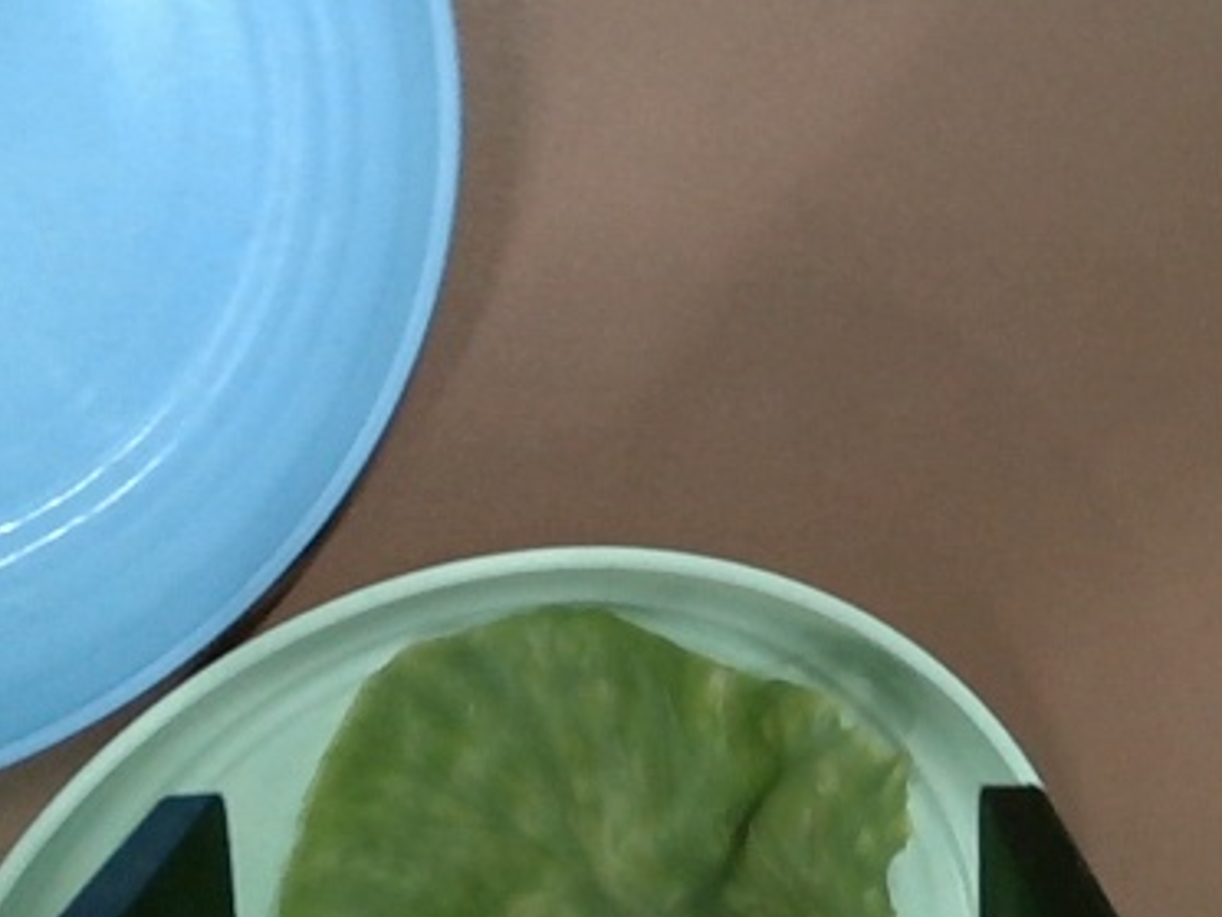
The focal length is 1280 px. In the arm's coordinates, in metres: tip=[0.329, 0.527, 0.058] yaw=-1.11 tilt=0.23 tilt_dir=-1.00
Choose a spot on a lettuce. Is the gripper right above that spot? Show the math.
Lettuce: at (586, 843)
Spot straight below the gripper: (562, 689)
Offset right in the image ≈ 0.002 m
Offset up in the image ≈ -0.025 m
Image right, in the arm's axes = (cos(yaw), sin(yaw)) = (cos(-1.11), sin(-1.11)) = (0.445, -0.896)
Image up, in the arm's axes = (-sin(yaw), cos(yaw)) = (0.896, 0.445)
Move = offset right · image right + offset up · image up = 0.002 · (0.445, -0.896) + (-0.025) · (0.896, 0.445) = (-0.022, -0.013) m
New position = tip + move = (0.329, 0.527) + (-0.022, -0.013) = (0.307, 0.514) m
Length of the move = √((-0.022)² + (-0.013)²) = 0.026 m
Lined up (within 0.02 m)? 0.026 ≥ 0.02, so no
